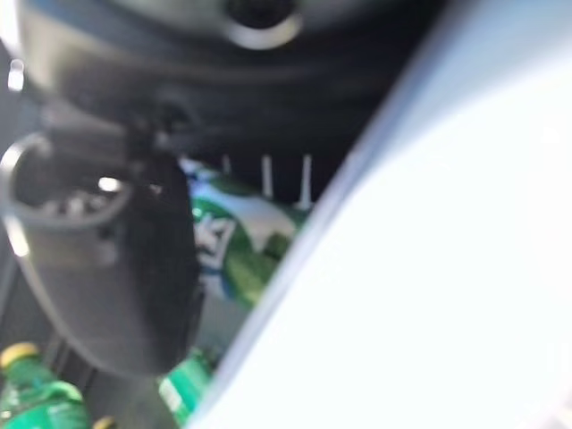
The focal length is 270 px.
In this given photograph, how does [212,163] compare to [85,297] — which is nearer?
[85,297]

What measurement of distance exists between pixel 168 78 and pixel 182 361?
0.072 meters

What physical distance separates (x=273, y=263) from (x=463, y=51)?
55 millimetres

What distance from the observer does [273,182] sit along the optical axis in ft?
0.253

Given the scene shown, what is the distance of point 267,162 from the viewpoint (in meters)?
0.067

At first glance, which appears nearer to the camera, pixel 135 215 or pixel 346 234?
pixel 135 215

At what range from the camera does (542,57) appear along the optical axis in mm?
39

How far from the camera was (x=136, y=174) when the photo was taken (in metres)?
0.039

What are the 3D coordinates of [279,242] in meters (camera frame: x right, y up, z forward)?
(-0.002, -0.005, 0.071)

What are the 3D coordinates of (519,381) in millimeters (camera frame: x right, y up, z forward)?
(37, -25, 42)

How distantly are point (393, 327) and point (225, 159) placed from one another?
2.02 inches

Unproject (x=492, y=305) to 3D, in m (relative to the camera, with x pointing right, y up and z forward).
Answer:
(0.033, -0.013, 0.043)

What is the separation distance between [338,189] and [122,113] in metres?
0.048

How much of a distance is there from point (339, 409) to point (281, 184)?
56 mm

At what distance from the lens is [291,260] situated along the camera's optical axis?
0.068 metres

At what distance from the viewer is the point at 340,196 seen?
0.163 feet

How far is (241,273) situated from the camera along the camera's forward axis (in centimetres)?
6.8

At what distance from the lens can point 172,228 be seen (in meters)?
0.045

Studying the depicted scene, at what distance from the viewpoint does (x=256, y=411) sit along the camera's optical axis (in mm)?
61

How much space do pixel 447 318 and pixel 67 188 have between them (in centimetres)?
6.2
